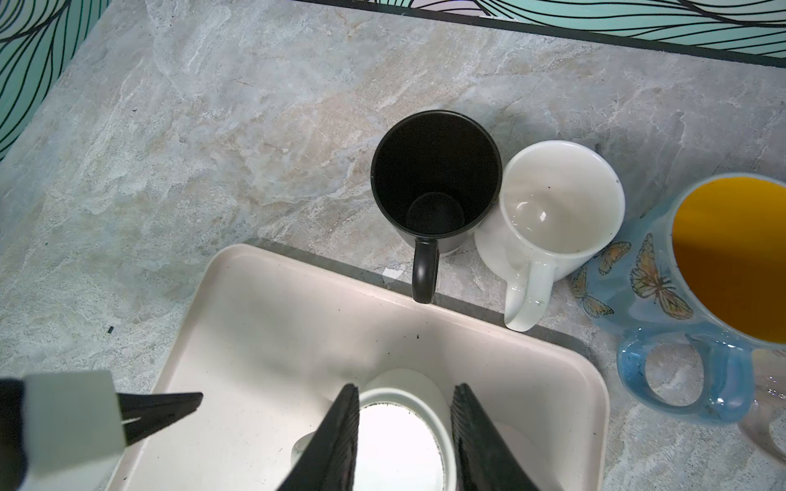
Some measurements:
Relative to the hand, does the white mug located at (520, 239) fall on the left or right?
My answer: right.
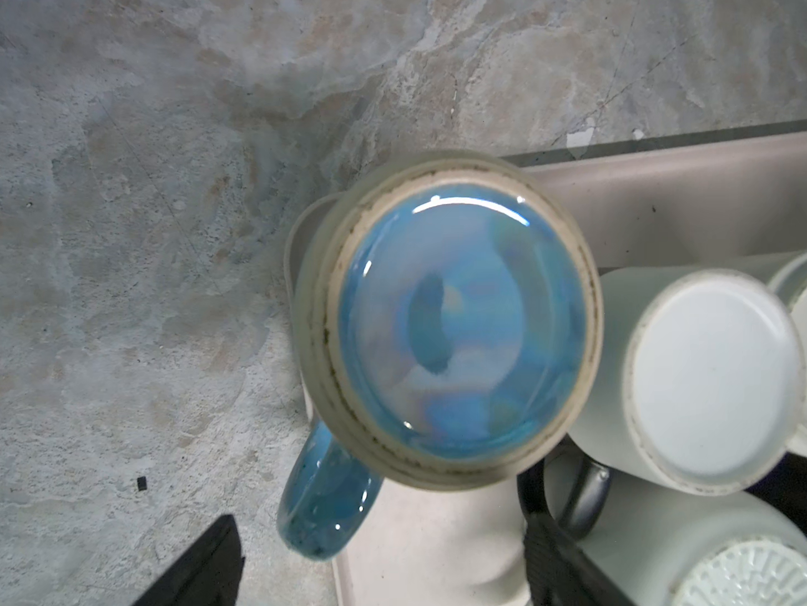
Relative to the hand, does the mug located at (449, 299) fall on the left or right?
My answer: right.
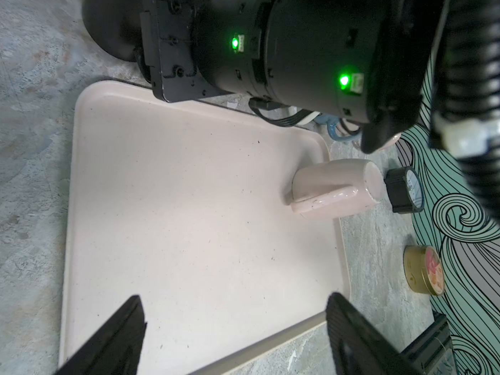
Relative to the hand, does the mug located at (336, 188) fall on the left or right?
My answer: right.
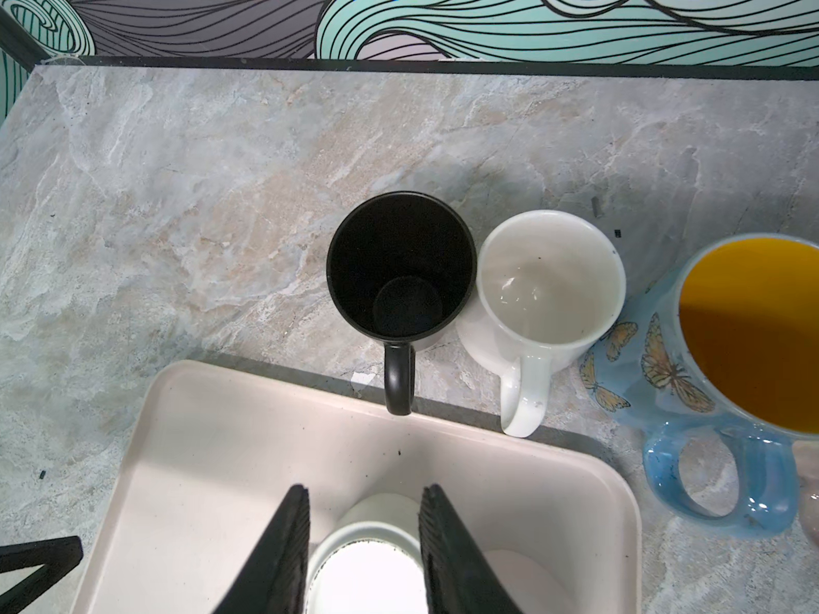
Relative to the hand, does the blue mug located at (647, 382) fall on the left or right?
My answer: right.
